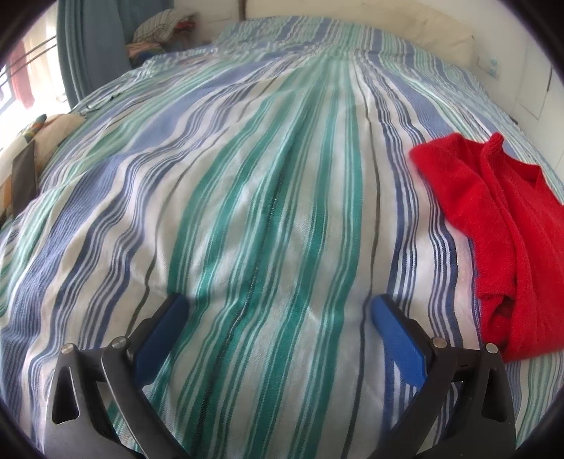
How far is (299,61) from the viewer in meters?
0.359

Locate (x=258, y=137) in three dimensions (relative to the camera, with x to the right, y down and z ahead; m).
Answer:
(-0.016, -0.071, 0.150)

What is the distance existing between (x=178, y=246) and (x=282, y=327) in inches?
2.41

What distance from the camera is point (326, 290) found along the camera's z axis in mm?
86

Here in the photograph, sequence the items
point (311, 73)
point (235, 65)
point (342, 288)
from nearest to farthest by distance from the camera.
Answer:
point (342, 288)
point (311, 73)
point (235, 65)

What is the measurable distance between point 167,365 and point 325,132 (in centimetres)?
18.1

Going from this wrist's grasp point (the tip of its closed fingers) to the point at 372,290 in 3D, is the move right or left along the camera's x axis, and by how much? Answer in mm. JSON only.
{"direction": "right", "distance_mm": 40}

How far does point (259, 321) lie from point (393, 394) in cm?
6.3

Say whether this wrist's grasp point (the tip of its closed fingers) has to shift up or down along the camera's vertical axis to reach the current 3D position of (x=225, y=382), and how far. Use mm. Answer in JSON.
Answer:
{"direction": "down", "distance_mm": 19}

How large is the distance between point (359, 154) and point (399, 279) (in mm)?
95

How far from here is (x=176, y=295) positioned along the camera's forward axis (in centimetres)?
8.1

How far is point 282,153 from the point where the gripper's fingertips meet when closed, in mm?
88

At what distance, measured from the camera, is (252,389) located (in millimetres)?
64

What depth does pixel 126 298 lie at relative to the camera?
8.1 cm

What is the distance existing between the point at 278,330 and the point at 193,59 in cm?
83.6

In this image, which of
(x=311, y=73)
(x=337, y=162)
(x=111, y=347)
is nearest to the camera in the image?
(x=111, y=347)

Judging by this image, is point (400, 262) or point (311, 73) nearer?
point (400, 262)

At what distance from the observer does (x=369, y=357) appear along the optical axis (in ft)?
0.227

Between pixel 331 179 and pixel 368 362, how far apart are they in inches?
3.91

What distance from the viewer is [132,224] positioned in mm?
107

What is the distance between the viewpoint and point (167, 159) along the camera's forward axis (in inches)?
5.53

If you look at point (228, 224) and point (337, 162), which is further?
point (337, 162)

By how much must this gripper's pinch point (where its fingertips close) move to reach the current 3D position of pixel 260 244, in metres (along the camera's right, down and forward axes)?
(-0.008, -0.030, -0.032)

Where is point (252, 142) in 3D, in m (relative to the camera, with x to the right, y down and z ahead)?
(-0.020, -0.065, 0.145)

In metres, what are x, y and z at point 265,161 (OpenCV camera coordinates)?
(-0.009, -0.045, 0.131)

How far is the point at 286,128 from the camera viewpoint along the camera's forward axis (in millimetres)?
160

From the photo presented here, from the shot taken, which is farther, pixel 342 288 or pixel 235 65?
pixel 235 65
